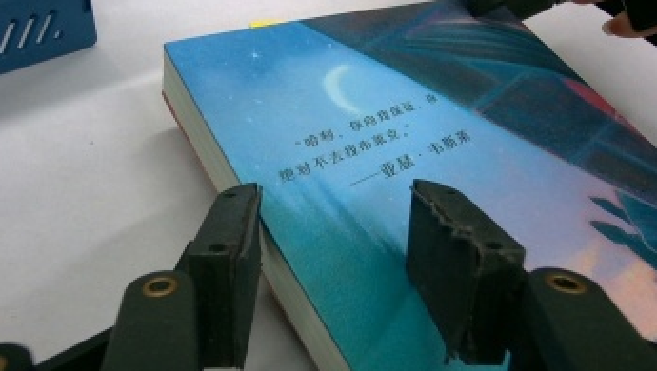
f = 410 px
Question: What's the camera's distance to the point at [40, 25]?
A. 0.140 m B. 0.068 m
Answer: A. 0.140 m

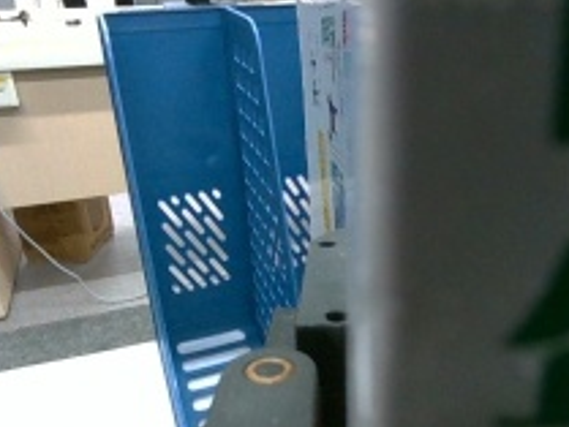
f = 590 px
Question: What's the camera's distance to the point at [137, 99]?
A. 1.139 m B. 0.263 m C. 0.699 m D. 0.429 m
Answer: D. 0.429 m

